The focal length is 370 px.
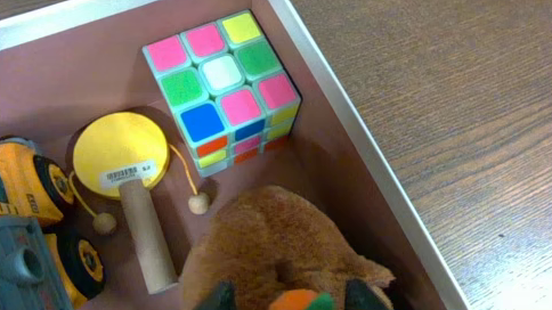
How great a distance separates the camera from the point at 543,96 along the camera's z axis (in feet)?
0.846

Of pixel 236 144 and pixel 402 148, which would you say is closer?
pixel 236 144

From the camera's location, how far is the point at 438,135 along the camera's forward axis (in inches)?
9.46

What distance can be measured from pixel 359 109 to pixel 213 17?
109mm

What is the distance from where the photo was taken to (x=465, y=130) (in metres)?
0.243

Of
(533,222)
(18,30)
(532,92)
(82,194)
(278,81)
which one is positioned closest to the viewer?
(18,30)

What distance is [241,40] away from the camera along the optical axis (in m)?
0.181

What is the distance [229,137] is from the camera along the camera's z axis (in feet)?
0.570

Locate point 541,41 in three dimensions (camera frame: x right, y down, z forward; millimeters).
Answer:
(203, -87, 274)

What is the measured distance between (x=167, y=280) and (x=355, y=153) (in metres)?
0.114

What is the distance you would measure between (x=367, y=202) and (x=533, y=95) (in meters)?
0.191

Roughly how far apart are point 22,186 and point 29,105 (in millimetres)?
39

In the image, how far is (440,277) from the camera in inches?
4.84

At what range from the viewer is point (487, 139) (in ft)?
0.796

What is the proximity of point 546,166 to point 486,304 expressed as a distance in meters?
0.105

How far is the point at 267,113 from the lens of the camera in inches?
6.77

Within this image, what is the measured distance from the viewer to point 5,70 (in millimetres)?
152

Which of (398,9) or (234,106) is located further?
(398,9)

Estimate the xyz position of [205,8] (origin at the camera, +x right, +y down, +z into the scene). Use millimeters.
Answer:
(-32, -68, 175)

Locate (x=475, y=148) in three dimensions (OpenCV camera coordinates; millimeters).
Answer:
(133, -4, 240)

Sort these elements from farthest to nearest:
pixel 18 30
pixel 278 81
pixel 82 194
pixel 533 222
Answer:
1. pixel 533 222
2. pixel 82 194
3. pixel 278 81
4. pixel 18 30

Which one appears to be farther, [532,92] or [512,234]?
[532,92]

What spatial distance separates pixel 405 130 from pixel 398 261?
0.115 meters
